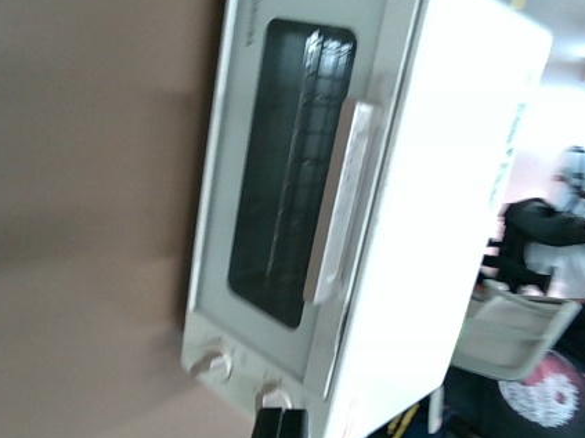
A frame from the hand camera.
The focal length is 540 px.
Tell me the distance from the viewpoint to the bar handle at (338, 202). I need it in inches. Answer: Looks like 13.1 inches.
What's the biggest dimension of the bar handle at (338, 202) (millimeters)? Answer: 132 millimeters.
